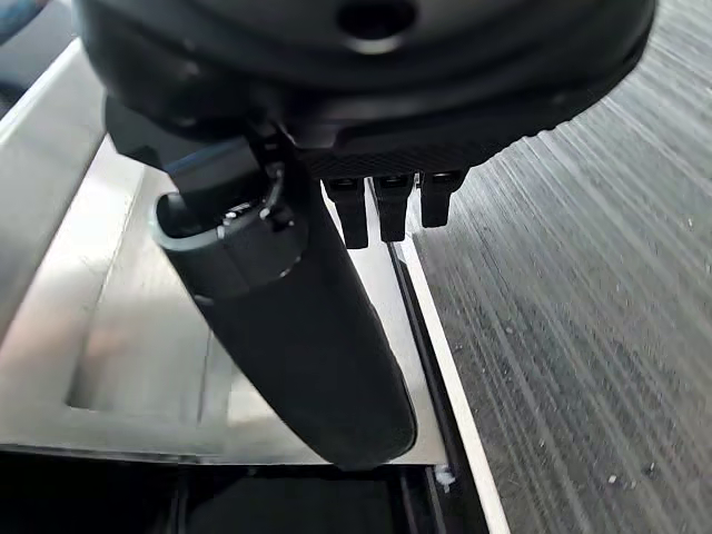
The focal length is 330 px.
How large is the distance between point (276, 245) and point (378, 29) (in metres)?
0.036

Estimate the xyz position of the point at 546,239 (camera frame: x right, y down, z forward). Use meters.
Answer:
(0.335, -0.068, 0.580)

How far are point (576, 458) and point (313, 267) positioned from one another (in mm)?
546

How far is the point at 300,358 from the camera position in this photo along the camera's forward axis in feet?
0.249

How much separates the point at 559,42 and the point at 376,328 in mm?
66

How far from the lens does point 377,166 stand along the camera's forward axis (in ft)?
0.231

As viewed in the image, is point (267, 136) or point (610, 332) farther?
point (610, 332)

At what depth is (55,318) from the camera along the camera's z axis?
0.644ft

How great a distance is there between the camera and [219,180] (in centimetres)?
5.7

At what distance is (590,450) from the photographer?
0.441 metres

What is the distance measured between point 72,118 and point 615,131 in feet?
2.408

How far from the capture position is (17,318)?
0.184 m

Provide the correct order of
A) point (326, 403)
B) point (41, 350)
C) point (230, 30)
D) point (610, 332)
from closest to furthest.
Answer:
point (230, 30) < point (326, 403) < point (41, 350) < point (610, 332)

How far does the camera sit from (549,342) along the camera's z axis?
520 mm

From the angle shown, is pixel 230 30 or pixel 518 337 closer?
pixel 230 30

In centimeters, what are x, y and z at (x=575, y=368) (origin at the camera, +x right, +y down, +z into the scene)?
(32.2, 13.0, 48.5)

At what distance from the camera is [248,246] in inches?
2.30

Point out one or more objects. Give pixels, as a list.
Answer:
- panel [144, 335]
